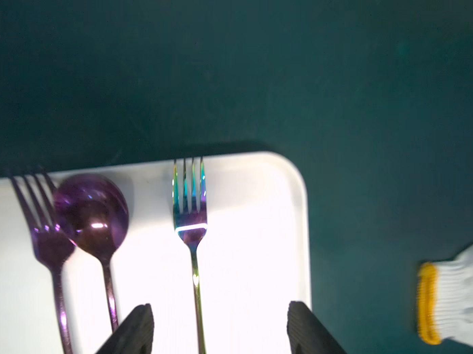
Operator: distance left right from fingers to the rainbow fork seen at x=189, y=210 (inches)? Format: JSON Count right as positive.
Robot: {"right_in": -0.9}
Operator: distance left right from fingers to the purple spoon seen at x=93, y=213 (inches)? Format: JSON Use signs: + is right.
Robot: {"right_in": -3.0}
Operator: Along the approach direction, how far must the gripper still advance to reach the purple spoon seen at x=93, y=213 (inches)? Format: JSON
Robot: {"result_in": 1.8}
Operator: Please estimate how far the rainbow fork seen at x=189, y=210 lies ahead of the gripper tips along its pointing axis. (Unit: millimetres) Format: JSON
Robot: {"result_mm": 67}
